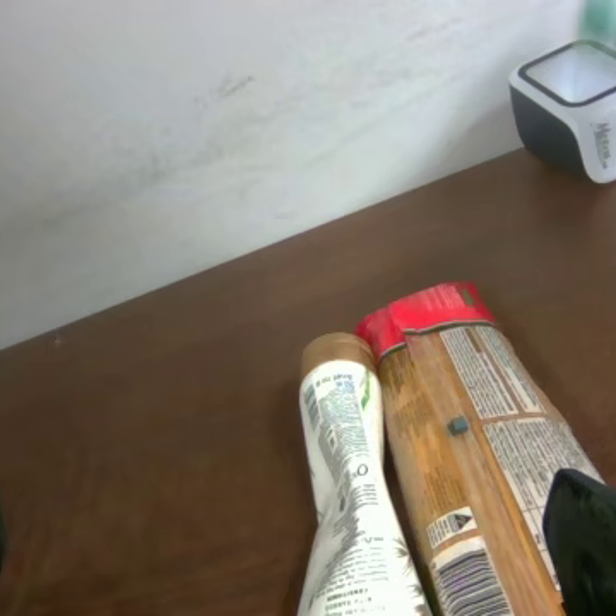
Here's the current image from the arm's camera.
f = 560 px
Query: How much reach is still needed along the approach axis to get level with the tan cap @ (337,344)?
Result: about 215 millimetres
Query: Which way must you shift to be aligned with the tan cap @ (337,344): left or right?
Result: right
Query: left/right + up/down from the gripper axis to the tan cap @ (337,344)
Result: 35 millimetres right, 91 millimetres down
